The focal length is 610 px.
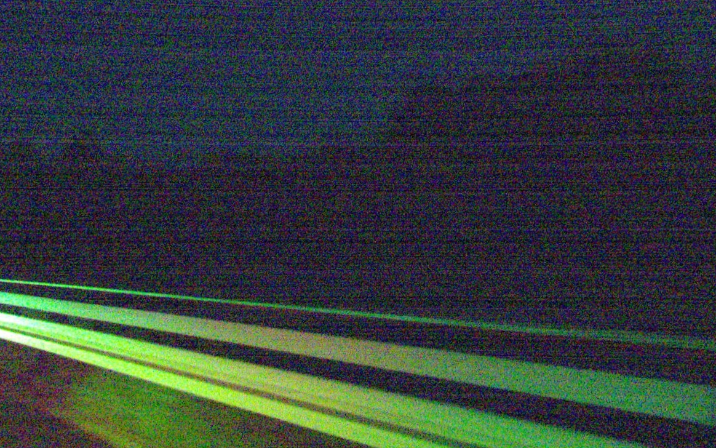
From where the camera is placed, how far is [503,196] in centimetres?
3038

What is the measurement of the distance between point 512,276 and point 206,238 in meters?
28.5

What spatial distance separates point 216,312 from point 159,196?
47.0 meters

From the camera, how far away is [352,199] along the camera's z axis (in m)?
37.3

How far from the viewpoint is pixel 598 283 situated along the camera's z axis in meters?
22.0

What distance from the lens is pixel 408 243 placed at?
110 ft

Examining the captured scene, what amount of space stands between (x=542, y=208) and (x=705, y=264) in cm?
794

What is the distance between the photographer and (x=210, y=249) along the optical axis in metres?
47.3

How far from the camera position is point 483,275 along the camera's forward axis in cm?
2520

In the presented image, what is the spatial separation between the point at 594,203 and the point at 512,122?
7.62 m

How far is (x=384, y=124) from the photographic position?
43522 millimetres

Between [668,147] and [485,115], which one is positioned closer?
[668,147]

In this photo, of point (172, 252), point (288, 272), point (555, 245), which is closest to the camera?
point (555, 245)

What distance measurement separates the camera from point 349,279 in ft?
100

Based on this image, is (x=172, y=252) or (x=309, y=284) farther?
(x=172, y=252)

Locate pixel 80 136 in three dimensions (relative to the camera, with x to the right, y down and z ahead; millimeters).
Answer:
(-30913, -9507, 69810)

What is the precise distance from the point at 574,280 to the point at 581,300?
2.68m

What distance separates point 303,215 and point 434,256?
1258 cm

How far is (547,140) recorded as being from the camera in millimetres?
29878

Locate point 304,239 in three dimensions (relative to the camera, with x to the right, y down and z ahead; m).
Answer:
(-3.32, 0.92, 38.42)

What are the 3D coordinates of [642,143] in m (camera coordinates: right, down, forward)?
(12.48, -3.46, 26.58)

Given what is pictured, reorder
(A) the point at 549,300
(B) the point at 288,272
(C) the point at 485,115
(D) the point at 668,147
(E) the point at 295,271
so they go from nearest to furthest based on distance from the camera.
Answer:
(A) the point at 549,300
(D) the point at 668,147
(C) the point at 485,115
(B) the point at 288,272
(E) the point at 295,271
